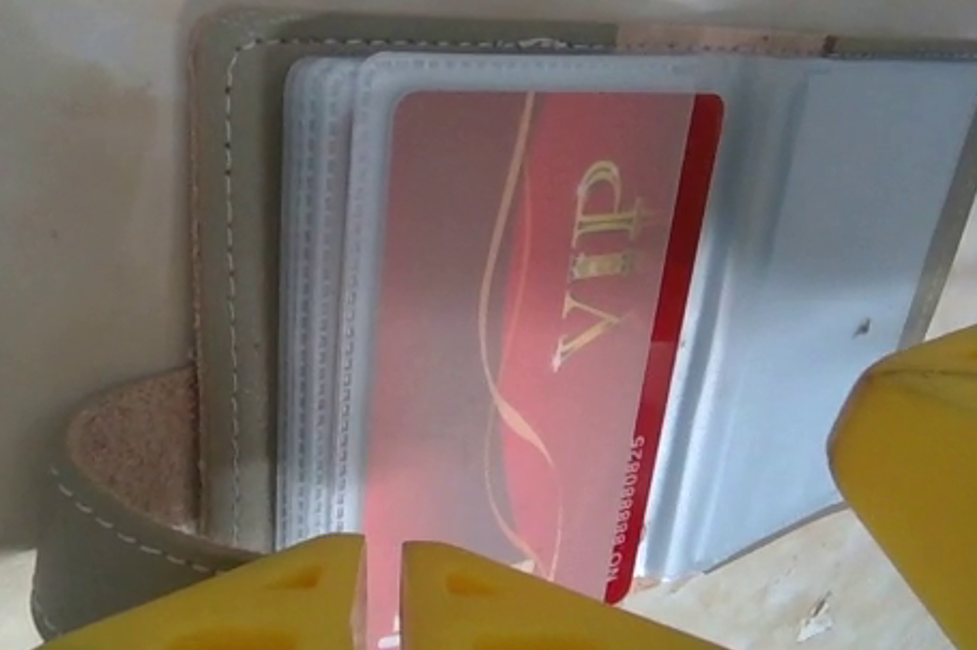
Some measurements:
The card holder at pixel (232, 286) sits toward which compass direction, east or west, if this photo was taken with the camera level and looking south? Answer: east
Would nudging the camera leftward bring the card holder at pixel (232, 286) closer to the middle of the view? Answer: yes
